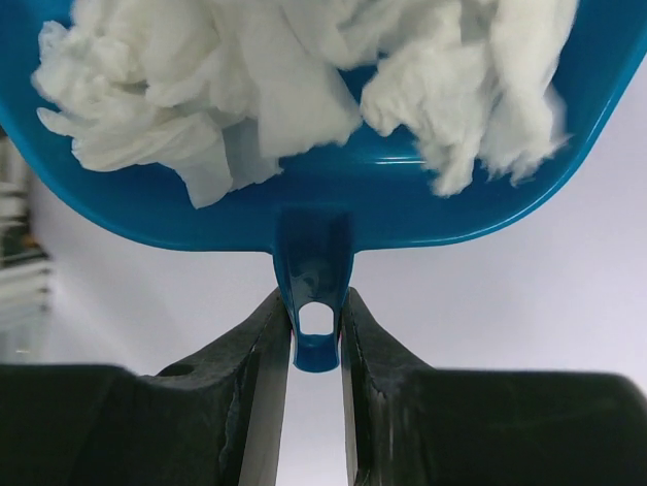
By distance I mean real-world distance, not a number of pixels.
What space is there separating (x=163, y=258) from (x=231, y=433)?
31.2 centimetres

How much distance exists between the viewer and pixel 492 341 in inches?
8.86

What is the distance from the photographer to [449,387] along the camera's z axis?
0.03 m

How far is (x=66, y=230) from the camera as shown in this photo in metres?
0.42

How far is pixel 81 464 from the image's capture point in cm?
3.0

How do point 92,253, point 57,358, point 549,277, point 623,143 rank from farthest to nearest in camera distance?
1. point 57,358
2. point 92,253
3. point 549,277
4. point 623,143

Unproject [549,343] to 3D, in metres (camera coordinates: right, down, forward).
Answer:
(0.120, 0.053, 0.211)

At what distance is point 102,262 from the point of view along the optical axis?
15.72 inches

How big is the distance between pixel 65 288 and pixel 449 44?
508 mm

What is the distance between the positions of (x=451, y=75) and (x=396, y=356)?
0.06 m

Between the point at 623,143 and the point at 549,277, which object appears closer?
the point at 623,143

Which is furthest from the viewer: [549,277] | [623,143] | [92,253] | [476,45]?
[92,253]

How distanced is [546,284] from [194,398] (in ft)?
0.67

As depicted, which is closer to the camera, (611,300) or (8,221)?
(611,300)

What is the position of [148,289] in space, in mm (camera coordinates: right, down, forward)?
(-157, 42, 365)

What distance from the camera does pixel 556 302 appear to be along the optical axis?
0.666 feet

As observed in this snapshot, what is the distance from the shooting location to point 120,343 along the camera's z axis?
0.42 meters

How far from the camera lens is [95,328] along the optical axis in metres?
0.44

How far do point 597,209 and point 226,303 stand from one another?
24.5cm

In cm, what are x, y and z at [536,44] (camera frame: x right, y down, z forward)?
(3.7, -3.5, 7.0)

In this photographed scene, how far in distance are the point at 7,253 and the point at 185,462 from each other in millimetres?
514

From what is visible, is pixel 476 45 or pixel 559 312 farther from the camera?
pixel 559 312

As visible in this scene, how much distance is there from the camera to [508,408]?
3.2 cm
